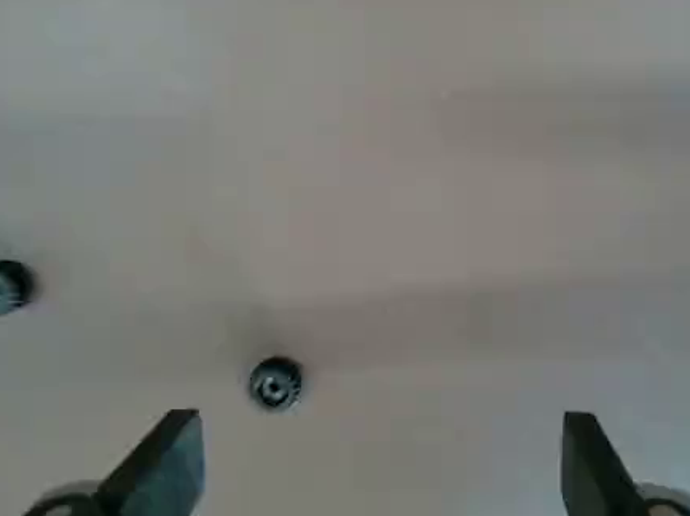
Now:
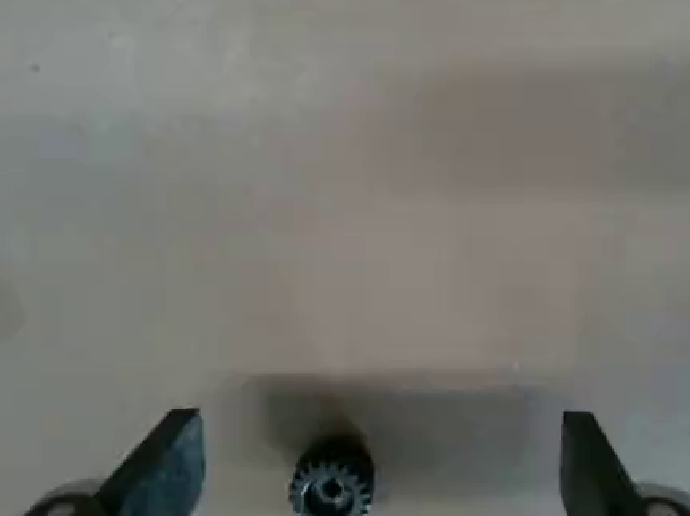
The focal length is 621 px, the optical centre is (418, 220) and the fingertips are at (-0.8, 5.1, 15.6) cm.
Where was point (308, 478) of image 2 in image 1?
[259, 379]
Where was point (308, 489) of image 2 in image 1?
[258, 387]
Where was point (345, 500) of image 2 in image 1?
[282, 394]
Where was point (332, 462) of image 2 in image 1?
[275, 368]
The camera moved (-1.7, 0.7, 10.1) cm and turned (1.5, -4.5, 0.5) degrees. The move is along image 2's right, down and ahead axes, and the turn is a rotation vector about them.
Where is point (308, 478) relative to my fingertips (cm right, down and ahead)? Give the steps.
Same point in image 1: (259, 379)
Lens distortion: small
Without the rotation = (259, 379) rotated by (-1.5, 4.5, -0.5) degrees = (311, 395)
Parallax in y = 395 - 478 = -83 px
Pixels from centre = 395 - 220 = 175 px
Depth = (focal length * move down - pixels from centre * move ahead) / parallax = (621 * 0.7 - 175 * 10.1) / (-83) = (434.7 - 1767.5) / (-83) = -1332.8 / (-83) = 16.1 cm
Right of the camera = (x - centre x) * depth / focal length = (308 - 418) * 16.1 / 621 = -2.9 cm
Down from the camera = (y - centre y) * depth / focal length = (478 - 220) * 16.1 / 621 = 6.7 cm
From the fingertips = (right, down, depth) - fingertips = (-2.9, 6.7, 16.1) - (-0.8, 5.1, 15.6) = (-2.1, 1.6, 0.5) cm
Would the fingertips close on that exact spot? maybe
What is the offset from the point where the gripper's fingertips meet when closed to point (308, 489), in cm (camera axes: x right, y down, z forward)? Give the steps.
Same point in image 1: (258, 387)
Lens distortion: small
Without the rotation = (258, 387) rotated by (-1.5, 4.5, -0.5) degrees = (310, 403)
Parallax in y = 403 - 489 = -86 px
Pixels from centre = 403 - 220 = 183 px
Depth = (focal length * move down - pixels from centre * move ahead) / parallax = (621 * 0.7 - 183 * 10.1) / (-86) = (434.7 - 1848.3) / (-86) = -1413.6 / (-86) = 16.4 cm
Right of the camera = (x - centre x) * depth / focal length = (308 - 418) * 16.4 / 621 = -2.9 cm
Down from the camera = (y - centre y) * depth / focal length = (489 - 220) * 16.4 / 621 = 7.1 cm
From the fingertips = (right, down, depth) - fingertips = (-2.9, 7.1, 16.4) - (-0.8, 5.1, 15.6) = (-2.1, 2.0, 0.8) cm
Would the fingertips close on that exact spot? no
